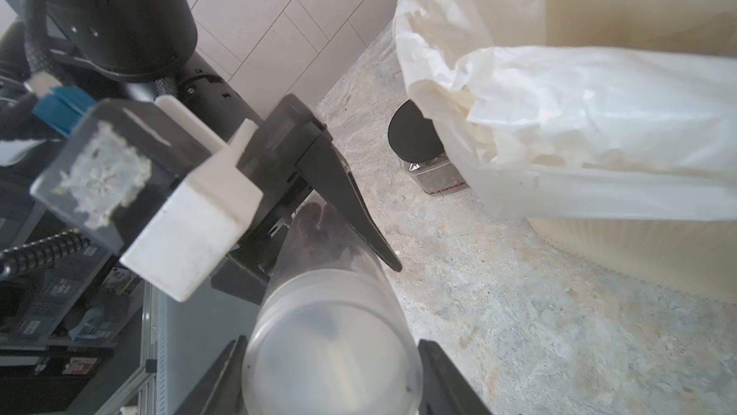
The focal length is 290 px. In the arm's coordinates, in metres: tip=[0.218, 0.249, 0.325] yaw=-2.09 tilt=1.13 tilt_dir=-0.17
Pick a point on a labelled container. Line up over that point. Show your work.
Labelled container: at (331, 366)
Where the gripper would land: (333, 354)
Gap right in the picture ≈ 0.004 m
Gap up in the picture ≈ -0.003 m
Picture right, in the arm's axes = (cos(yaw), sin(yaw)) = (cos(-2.09), sin(-2.09)) = (-0.496, -0.868)
Picture up, in the arm's axes = (-sin(yaw), cos(yaw)) = (0.868, -0.496)
Move = gap right × picture right + gap up × picture up = 0.004 × (-0.496, -0.868) + (-0.003) × (0.868, -0.496) = (-0.005, -0.002) m
Target = tip + move = (0.218, 0.249) + (-0.005, -0.002) = (0.213, 0.247) m
Length of the move = √((-0.005)² + (-0.002)²) = 0.005 m
Already lined up (within 0.02 m)? 0.005 < 0.02, so yes
